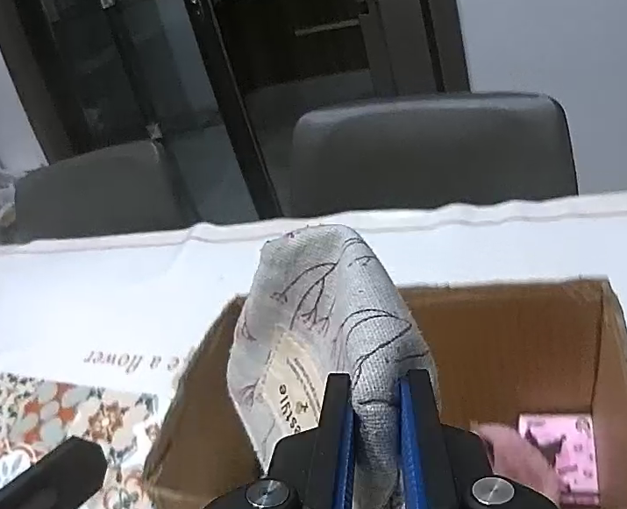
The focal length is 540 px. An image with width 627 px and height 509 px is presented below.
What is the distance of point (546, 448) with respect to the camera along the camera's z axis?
1.001ft

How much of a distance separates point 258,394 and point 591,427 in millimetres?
250

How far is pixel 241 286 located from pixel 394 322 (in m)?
0.500

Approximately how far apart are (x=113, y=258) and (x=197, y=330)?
27.0cm

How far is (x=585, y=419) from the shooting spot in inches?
12.36

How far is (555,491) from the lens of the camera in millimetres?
254

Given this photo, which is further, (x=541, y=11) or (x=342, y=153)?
(x=541, y=11)

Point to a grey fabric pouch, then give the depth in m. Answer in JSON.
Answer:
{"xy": [318, 333], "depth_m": 0.154}

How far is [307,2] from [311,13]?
0.080 metres

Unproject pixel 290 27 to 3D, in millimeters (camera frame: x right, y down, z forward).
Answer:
(-172, -1457, 3275)

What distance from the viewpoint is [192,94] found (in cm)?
172.3

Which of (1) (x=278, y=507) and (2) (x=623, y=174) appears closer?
(1) (x=278, y=507)

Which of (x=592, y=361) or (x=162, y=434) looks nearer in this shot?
(x=162, y=434)

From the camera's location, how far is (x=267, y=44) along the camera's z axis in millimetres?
3384

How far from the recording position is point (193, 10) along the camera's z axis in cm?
148.1

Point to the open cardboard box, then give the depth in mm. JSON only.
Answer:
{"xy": [620, 369], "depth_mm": 226}

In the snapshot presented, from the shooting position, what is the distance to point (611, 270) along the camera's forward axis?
1.528 feet

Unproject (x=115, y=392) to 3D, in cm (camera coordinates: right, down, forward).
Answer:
(-21.0, 14.3, 52.8)

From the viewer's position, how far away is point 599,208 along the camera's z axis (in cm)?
54.4
